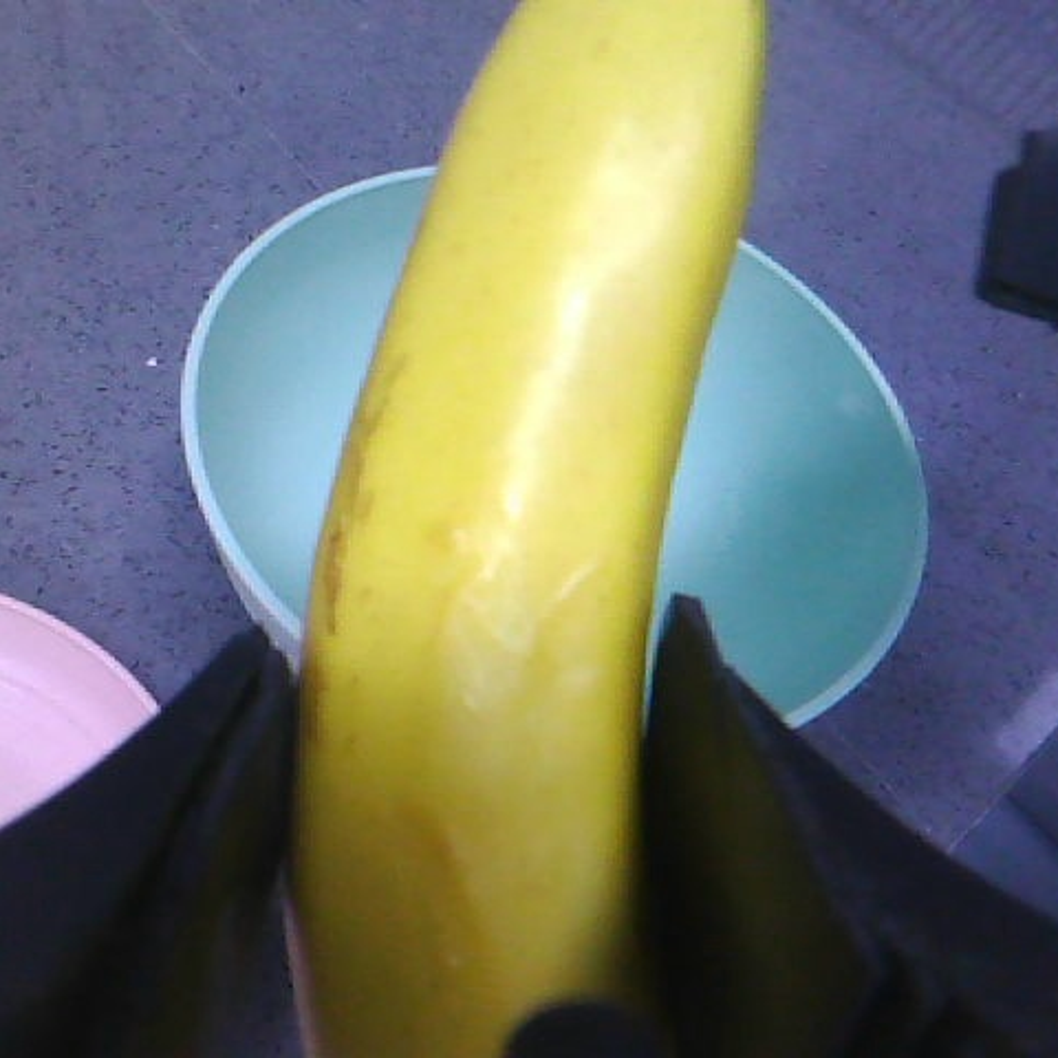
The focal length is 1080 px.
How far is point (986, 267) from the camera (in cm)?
17.6
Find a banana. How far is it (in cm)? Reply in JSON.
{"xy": [463, 858], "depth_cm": 10.1}
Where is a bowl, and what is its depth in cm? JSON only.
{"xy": [796, 519], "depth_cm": 32.4}
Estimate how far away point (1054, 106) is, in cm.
63.7
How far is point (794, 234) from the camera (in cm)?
51.4
